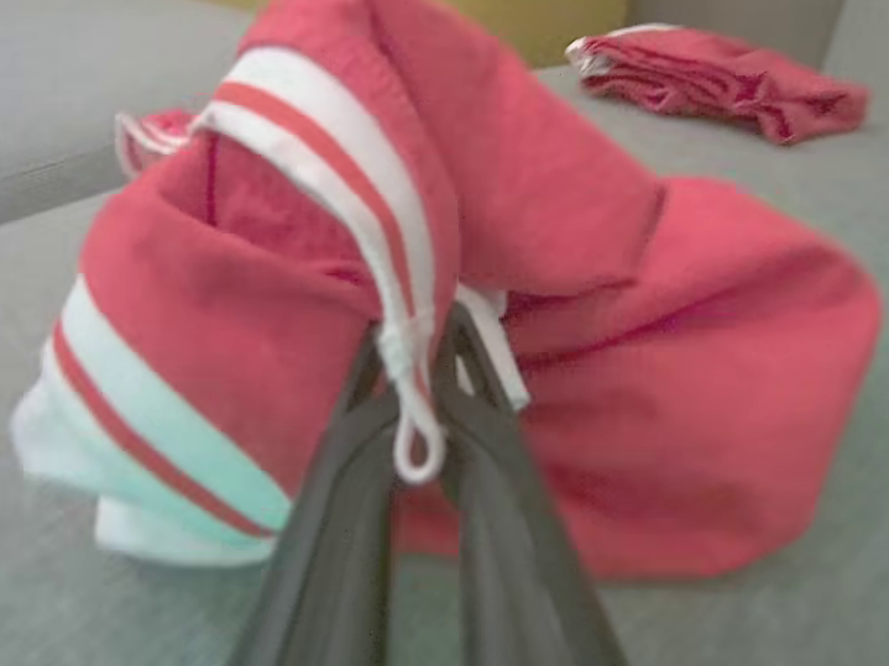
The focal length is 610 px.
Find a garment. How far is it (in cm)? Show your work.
Location: (685, 72)
Edge pixels: (572, 43), (863, 118)
Size in pixels = √((863 − 572)² + (118 − 43)²) = 301 px
Physical size ≈ 20.3 cm
Distance from the camera = focal length × physical size / size in pixels = 610 × 20.3 / 301 = 41.1 cm
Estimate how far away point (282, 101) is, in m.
0.10
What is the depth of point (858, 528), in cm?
15.2
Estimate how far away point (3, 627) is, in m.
0.12
